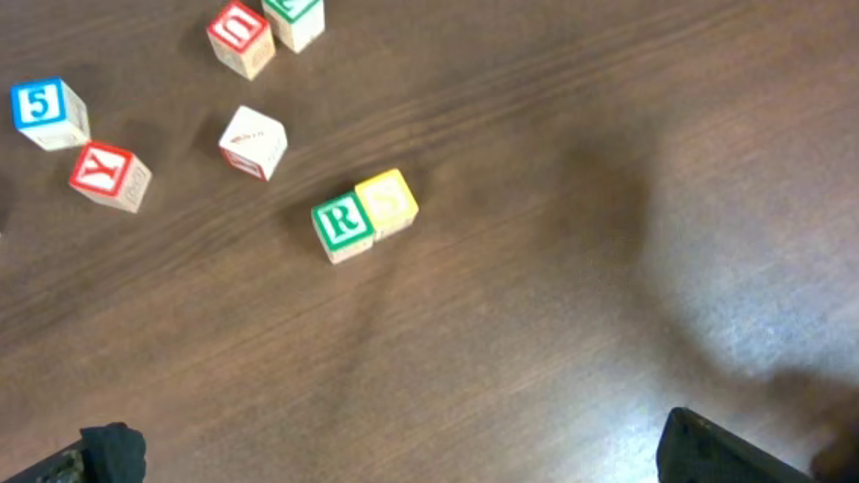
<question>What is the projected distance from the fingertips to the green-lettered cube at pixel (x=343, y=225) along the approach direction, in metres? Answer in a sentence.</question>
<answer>In the pointing direction, the distance still to close between the jaws and the green-lettered cube at pixel (x=343, y=225) is 0.211m.</answer>
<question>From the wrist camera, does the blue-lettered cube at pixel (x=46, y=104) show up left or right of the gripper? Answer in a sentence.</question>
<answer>The blue-lettered cube at pixel (x=46, y=104) lies to the gripper's left.</answer>
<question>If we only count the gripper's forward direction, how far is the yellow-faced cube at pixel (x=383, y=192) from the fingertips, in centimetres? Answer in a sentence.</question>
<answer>Only counting the approach direction, the yellow-faced cube at pixel (x=383, y=192) is forward of the fingertip plane by 22.6cm.</answer>
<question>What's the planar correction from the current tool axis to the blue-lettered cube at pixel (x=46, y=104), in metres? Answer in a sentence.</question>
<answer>In gripper coordinates, pointing the fingers straight at the blue-lettered cube at pixel (x=46, y=104) calls for a shift of 0.209m to the left and 0.034m up.</answer>
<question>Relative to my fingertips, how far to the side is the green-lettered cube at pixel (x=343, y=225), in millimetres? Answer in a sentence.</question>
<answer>Measured sideways from the fingers, the position of the green-lettered cube at pixel (x=343, y=225) is 26mm to the left.</answer>
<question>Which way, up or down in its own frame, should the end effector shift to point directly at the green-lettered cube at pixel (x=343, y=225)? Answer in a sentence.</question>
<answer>In the gripper frame, the vertical direction toward the green-lettered cube at pixel (x=343, y=225) is down.</answer>
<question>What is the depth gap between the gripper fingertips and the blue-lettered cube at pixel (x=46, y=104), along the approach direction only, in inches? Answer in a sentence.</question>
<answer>Depth-wise, along the approach, the blue-lettered cube at pixel (x=46, y=104) lies in front of the fingers by 9.6in.</answer>
